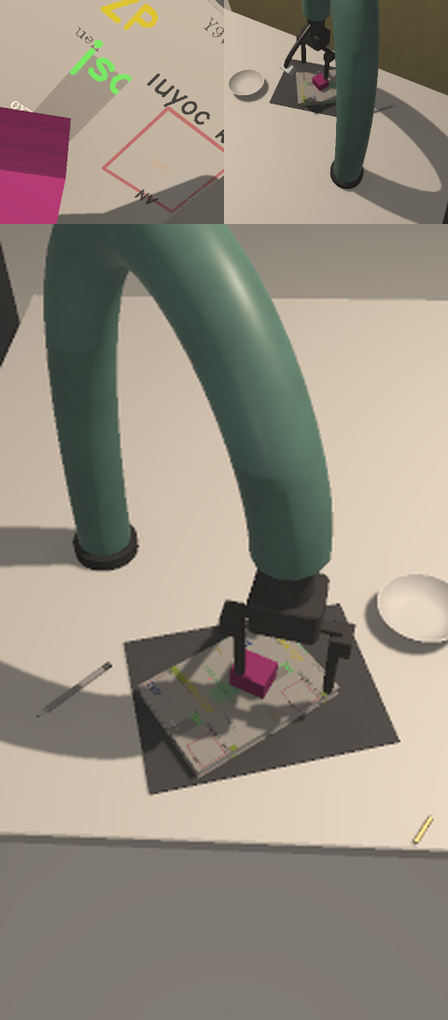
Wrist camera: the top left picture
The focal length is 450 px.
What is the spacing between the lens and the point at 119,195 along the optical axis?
156 mm

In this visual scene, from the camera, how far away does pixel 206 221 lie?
0.186 m

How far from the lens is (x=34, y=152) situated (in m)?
0.121

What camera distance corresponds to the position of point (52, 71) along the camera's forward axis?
0.425 feet

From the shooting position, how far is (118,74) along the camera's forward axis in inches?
5.14

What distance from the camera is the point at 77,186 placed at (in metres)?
0.153

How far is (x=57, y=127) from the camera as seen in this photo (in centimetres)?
13.3
